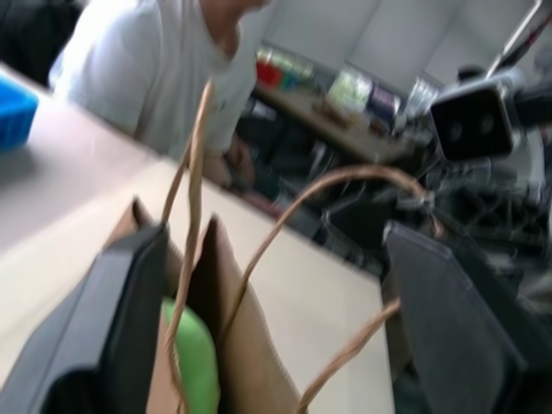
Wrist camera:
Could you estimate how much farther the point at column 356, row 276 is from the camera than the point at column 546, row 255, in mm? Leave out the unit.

454

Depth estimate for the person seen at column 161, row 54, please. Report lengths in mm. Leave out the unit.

788

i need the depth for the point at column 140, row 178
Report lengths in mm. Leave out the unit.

617

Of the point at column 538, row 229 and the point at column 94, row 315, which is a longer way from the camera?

point at column 538, row 229

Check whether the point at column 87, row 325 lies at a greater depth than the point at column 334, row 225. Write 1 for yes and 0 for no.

0

